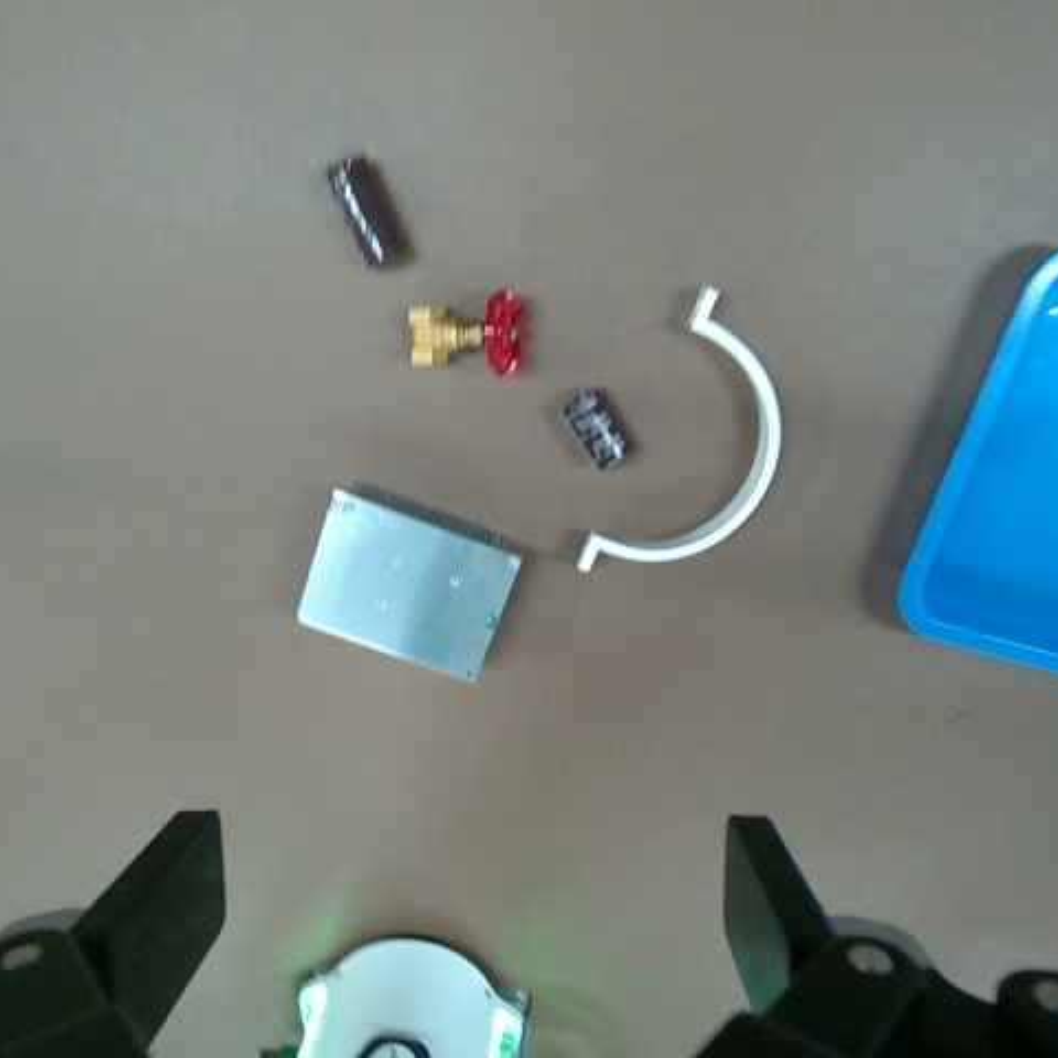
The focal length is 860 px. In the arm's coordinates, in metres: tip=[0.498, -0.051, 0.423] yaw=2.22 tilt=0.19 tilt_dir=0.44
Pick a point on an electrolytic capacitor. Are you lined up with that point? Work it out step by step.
Electrolytic capacitor: pixel (364, 210)
Spot straight below the gripper: (537, 455)
Error right in the picture ≈ -0.101 m
Error up in the picture ≈ 0.156 m
Picture right, in the arm's axes = (cos(yaw), sin(yaw)) = (cos(2.22), sin(2.22)) = (-0.605, 0.797)
Picture up, in the arm's axes = (-sin(yaw), cos(yaw)) = (-0.797, -0.605)
Move = error right × picture right + error up × picture up = -0.101 × (-0.605, 0.797) + 0.156 × (-0.797, -0.605) = (-0.063, -0.175) m
Goal = tip + move = (0.498, -0.051) + (-0.063, -0.175) = (0.435, -0.226) m
Distance to move = √((-0.063)² + (-0.175)²) = 0.186 m
Lined up (within 0.02 m)? 0.186 ≥ 0.02, so no
